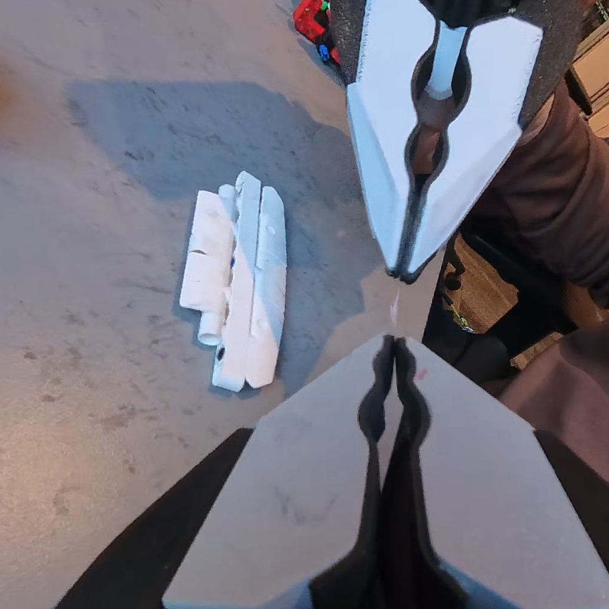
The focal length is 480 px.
Q1. For this image, determine the depth of the spot at [340, 506]. (in centimetres)
A1. 7.5 cm

Q2. How far into the scene is the spot at [228, 351], counting from the camera (centimetres)?
A2. 16.8 cm

Q3. Check which of the spot at [239, 220] and the spot at [243, 140] is farther from the camera.
A3. The spot at [243, 140]

Q4. In this picture, how far from the camera is the spot at [218, 102] (centimetres)?
A4. 25.2 cm

Q5. The spot at [497, 292] and the spot at [561, 114]: which one is nearer to the camera?
A5. The spot at [561, 114]

Q6. how far the spot at [218, 102] from the spot at [497, 292]
(in centimetres)
A6. 204.3 cm

Q7. how far away is the spot at [228, 351] from the spot at [243, 140]
(in centimetres)
A7. 12.0 cm

